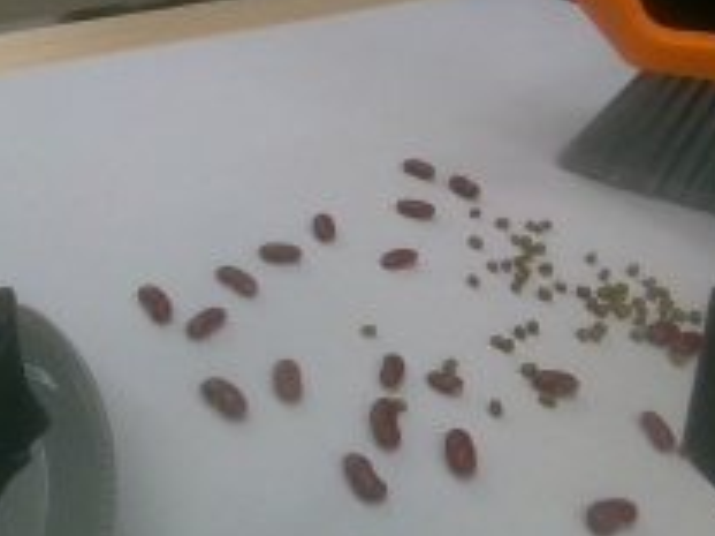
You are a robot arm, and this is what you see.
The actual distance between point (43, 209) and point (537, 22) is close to 414 mm.
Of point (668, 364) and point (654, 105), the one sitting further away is point (654, 105).
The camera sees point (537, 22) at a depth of 572 mm.
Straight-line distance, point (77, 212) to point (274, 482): 147 mm.
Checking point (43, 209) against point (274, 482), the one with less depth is point (274, 482).
